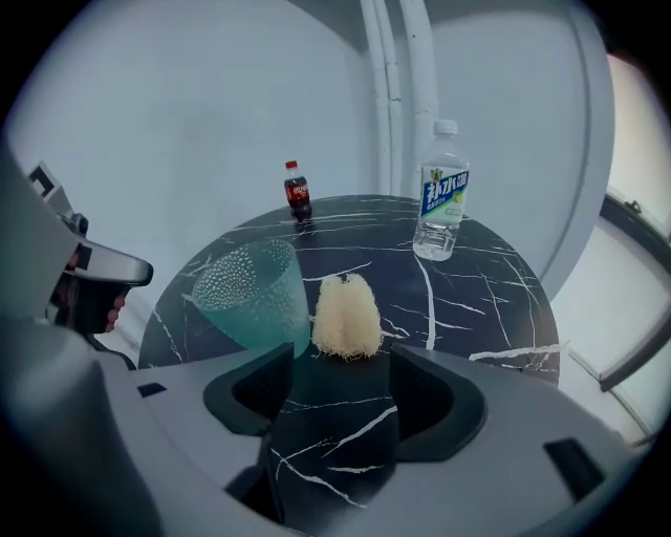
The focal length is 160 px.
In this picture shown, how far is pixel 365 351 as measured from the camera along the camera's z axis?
0.128 metres

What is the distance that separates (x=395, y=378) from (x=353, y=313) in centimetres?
6.9

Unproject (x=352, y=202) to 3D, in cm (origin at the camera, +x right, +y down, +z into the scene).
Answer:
(5.2, -22.4, 52.3)

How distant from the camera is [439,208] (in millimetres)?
181

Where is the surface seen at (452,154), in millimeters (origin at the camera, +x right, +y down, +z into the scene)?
(138, -136, 141)

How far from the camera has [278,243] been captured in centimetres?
12.5

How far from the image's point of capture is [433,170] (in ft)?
0.522

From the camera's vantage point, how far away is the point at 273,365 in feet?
0.221

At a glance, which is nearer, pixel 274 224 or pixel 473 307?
pixel 473 307

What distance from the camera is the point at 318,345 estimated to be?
0.135 meters

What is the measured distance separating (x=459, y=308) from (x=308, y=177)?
812 millimetres

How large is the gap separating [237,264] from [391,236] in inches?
10.81

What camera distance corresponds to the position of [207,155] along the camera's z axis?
447mm

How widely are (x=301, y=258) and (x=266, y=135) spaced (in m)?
0.657

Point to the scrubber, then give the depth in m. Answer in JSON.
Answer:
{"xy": [345, 314], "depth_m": 0.144}

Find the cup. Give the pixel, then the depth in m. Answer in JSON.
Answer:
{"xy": [246, 290], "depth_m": 0.136}

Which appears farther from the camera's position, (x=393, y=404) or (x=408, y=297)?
(x=408, y=297)

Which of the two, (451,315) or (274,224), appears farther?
(274,224)

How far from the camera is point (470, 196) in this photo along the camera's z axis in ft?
1.514
